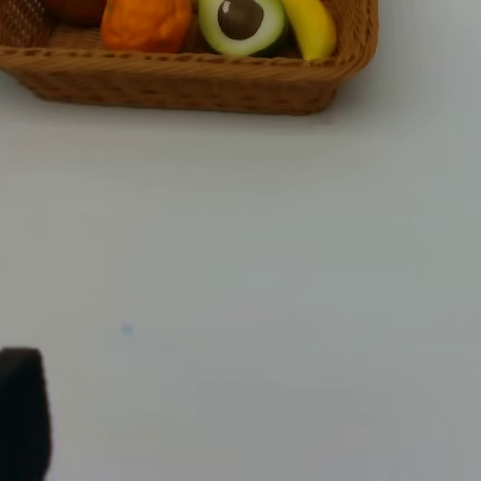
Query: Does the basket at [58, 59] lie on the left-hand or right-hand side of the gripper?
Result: left
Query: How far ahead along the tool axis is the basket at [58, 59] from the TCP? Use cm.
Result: 39 cm
